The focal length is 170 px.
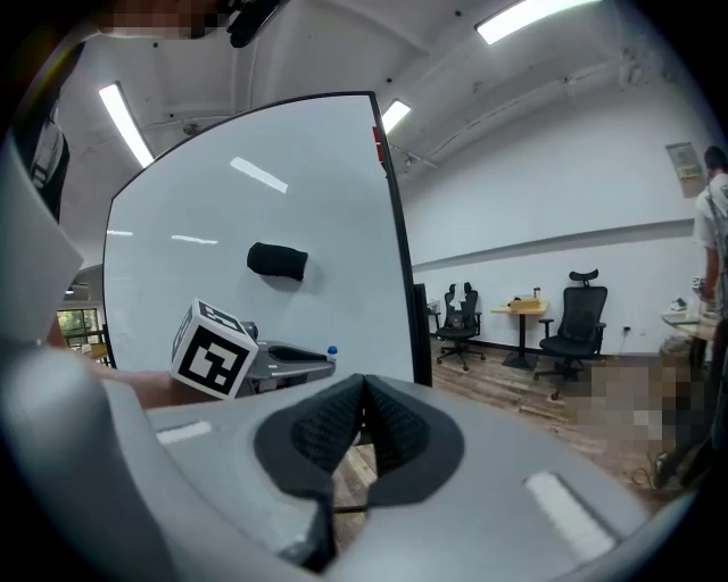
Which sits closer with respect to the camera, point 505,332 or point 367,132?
point 367,132

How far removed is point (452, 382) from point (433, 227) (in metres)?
2.444

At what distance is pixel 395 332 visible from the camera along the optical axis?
1.125ft

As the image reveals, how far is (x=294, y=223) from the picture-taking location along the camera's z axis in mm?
328

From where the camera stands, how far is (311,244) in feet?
1.085

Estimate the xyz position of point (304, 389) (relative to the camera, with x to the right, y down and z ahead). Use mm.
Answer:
(-33, 54, 82)

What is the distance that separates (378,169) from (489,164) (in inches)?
110.28

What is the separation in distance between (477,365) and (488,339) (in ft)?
1.848

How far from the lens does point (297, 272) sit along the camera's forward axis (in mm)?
296

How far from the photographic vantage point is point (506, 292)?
1.938 m

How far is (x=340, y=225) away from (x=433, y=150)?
3.013m

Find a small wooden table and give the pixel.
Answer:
[524,314]

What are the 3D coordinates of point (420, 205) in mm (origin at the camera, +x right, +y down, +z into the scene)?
(1046, -1605, 3011)

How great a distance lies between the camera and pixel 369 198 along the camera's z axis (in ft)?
1.114

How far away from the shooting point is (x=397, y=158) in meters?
2.338

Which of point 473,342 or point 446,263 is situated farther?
point 446,263

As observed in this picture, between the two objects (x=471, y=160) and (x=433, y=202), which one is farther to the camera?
(x=433, y=202)

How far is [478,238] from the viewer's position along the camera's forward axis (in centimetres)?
220.2
